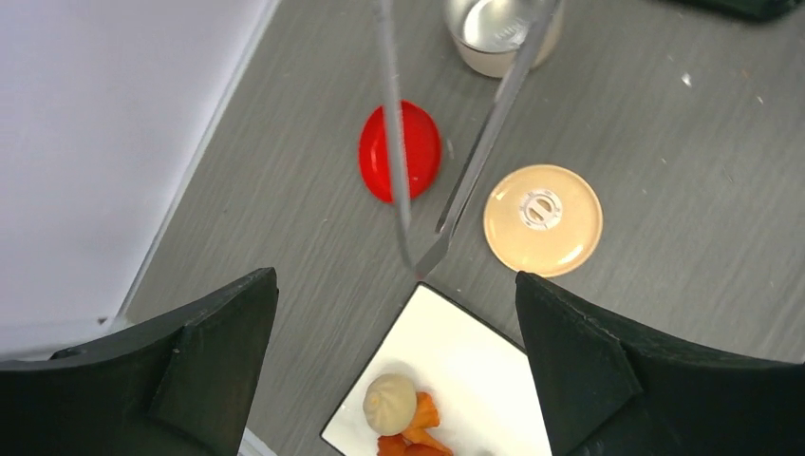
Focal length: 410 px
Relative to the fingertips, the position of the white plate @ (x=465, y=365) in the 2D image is lower.
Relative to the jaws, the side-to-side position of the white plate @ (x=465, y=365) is 6.9 centimeters to the right.
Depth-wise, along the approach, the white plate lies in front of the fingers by 8.5 centimeters.
